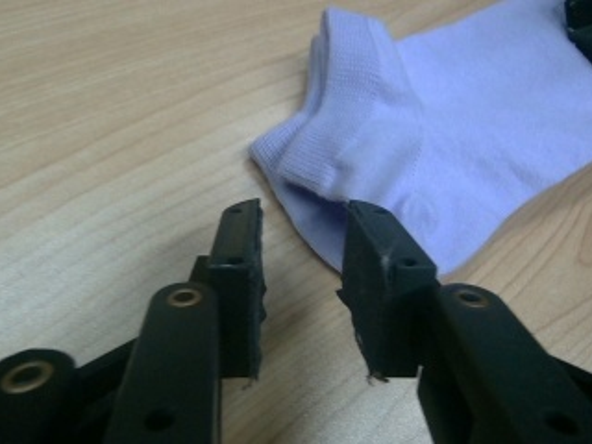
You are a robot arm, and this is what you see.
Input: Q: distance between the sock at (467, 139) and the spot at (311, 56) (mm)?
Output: About 68 millimeters apart.
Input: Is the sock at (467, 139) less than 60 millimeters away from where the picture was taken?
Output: no
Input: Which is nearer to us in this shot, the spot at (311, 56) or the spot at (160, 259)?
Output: The nearer one is the spot at (160, 259).
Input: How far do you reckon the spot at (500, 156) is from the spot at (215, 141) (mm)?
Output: About 103 millimeters apart.
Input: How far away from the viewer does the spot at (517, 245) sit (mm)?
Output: It's roughly 149 millimeters from the lens.
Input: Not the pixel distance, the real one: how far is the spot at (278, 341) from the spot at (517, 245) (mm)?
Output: Estimated: 94 millimeters.
